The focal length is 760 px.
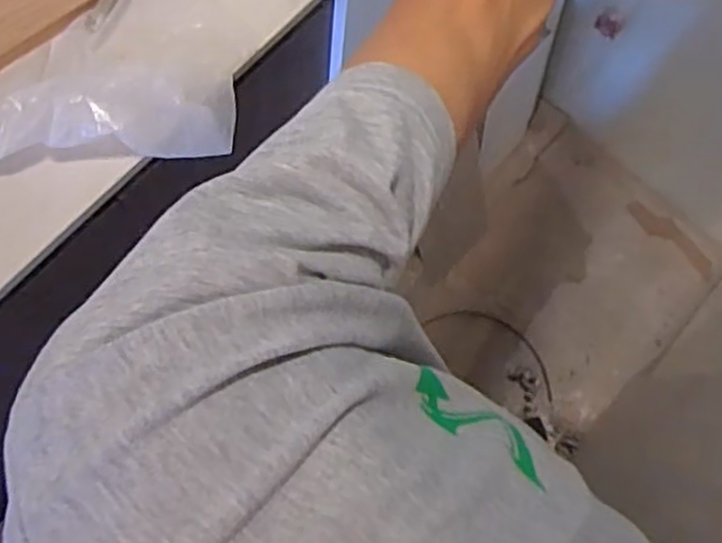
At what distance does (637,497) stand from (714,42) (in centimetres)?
81.7

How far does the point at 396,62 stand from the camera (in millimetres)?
314

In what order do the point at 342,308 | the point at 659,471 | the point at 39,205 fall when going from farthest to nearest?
the point at 659,471 → the point at 39,205 → the point at 342,308

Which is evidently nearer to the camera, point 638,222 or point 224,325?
point 224,325

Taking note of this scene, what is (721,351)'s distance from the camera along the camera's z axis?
1639mm

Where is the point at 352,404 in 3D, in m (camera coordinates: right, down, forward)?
(-0.003, 0.043, 0.247)

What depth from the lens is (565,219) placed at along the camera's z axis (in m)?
1.701

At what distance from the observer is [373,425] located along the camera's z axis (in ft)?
0.813

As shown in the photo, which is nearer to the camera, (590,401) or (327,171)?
(327,171)

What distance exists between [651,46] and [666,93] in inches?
4.61

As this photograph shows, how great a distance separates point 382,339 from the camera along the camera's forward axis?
29.7 cm

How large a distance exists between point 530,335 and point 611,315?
0.184m

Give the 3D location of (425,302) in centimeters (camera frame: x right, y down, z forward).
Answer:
(13.1, 6.3, 158.3)

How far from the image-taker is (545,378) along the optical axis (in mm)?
1634

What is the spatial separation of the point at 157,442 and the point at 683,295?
1641 mm

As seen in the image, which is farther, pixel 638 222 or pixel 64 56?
pixel 638 222

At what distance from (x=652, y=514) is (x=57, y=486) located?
47.66 inches

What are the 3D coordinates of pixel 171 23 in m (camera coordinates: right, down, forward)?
(-0.182, -0.238, 0.708)

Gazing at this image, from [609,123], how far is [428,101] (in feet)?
4.807

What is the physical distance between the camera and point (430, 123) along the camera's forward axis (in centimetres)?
30.4

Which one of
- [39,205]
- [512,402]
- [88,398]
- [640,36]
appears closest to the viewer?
[88,398]

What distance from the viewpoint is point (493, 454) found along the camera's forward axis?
29.7 centimetres

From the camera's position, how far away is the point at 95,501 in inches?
8.54
